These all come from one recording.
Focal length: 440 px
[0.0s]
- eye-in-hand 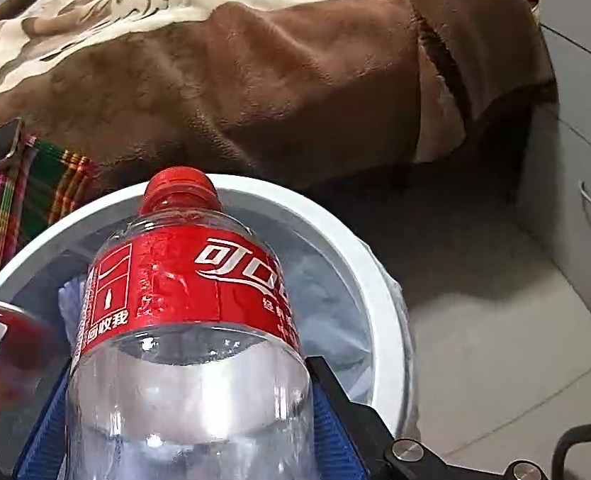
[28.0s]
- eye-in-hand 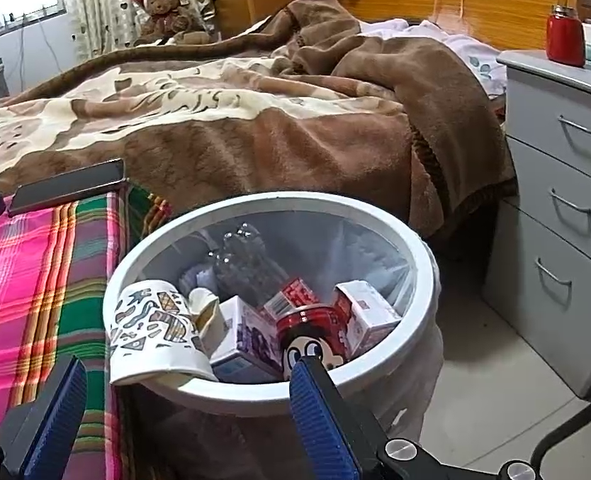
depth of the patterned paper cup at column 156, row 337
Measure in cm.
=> 23.9
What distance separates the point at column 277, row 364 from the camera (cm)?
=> 31.7
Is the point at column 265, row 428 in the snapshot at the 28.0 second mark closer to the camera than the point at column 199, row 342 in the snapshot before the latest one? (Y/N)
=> N
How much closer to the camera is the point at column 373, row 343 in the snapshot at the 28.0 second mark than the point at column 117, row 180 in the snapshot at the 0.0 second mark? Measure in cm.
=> 20.9
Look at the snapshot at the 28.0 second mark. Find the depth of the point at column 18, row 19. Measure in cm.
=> 212.6
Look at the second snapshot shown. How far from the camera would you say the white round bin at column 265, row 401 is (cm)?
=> 21.3
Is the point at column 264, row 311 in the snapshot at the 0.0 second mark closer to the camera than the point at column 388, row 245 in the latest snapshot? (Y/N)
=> Y
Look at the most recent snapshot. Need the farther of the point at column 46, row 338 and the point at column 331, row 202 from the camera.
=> point at column 331, row 202
